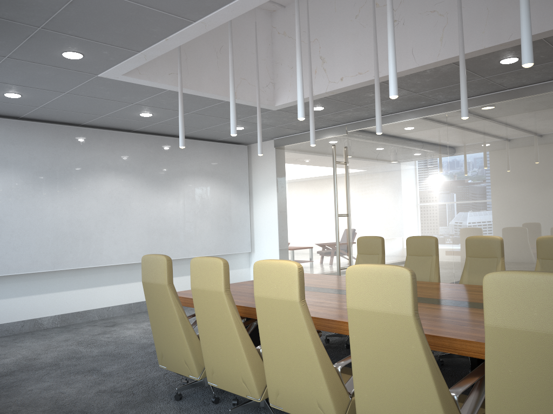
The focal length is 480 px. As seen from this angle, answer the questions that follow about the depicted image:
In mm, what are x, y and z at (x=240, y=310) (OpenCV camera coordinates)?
(-334, 967, 4454)

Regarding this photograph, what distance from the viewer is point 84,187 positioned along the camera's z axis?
841cm

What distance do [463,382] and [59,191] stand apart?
7.26 metres

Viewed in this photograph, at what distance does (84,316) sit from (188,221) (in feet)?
8.79

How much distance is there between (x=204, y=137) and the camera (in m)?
10.2

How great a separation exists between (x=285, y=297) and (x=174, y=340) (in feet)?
5.53

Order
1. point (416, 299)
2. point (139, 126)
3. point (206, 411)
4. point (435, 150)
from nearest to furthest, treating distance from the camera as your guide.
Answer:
1. point (416, 299)
2. point (206, 411)
3. point (435, 150)
4. point (139, 126)

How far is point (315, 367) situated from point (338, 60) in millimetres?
4757

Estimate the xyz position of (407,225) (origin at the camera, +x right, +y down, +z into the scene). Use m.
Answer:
(2.29, 0.32, 8.36)

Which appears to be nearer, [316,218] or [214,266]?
[214,266]

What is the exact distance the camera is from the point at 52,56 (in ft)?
16.7

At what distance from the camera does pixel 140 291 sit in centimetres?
930

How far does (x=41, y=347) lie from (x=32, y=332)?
45.8 inches

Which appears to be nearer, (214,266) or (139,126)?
(214,266)

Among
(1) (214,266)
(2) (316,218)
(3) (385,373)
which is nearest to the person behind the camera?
(3) (385,373)

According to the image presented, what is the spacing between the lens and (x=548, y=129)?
267 inches

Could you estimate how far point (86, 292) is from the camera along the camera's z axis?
8554 millimetres

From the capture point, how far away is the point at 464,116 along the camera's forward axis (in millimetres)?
4759

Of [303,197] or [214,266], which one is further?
[303,197]

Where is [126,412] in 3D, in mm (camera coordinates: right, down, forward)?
(-1349, 1848, 4296)

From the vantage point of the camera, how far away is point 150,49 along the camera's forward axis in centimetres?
495

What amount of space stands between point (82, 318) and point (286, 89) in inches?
210

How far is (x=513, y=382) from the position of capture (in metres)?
2.23
